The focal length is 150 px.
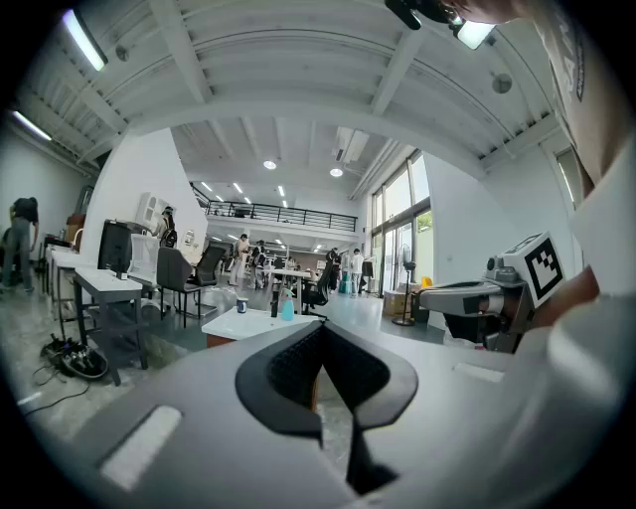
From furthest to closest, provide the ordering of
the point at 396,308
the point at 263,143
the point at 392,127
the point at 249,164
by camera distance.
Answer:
the point at 249,164 → the point at 263,143 → the point at 396,308 → the point at 392,127

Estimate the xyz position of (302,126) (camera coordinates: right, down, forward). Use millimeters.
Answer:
(-686, -4685, 4607)

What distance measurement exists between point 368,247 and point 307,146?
4.952 m

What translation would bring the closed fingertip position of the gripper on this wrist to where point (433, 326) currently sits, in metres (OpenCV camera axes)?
(1.960, 1.239, 2.006)

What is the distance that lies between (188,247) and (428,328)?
608.7 cm

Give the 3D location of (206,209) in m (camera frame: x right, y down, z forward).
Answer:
(-5.617, -2.134, 6.175)

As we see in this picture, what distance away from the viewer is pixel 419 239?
3.434 metres

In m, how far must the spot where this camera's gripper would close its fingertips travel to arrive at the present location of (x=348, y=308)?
3.461

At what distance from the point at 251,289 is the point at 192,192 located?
3439 millimetres

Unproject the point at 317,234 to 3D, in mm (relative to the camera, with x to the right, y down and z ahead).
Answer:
(-159, -837, 6671)

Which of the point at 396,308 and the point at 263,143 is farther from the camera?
the point at 263,143

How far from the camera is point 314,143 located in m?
5.211

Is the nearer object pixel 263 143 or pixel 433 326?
pixel 433 326

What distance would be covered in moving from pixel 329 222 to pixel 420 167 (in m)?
4.350

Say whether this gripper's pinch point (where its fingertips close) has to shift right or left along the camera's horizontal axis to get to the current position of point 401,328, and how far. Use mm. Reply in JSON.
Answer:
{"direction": "right", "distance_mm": 1300}

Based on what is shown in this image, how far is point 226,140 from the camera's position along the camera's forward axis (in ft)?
16.438

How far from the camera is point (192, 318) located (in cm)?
145.2

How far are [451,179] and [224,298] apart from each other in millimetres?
4978

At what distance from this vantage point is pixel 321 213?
695.5 cm

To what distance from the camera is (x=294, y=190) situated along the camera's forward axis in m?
7.306

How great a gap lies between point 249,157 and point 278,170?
1.551 meters

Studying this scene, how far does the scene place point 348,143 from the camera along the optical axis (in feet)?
14.517

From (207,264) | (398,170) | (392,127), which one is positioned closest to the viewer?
(392,127)

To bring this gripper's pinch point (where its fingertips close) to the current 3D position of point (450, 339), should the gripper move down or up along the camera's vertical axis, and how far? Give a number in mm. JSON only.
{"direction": "down", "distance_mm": 985}

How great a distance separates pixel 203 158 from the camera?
5.513 meters

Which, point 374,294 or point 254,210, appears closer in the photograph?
point 374,294

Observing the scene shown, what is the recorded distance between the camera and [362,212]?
6741 millimetres
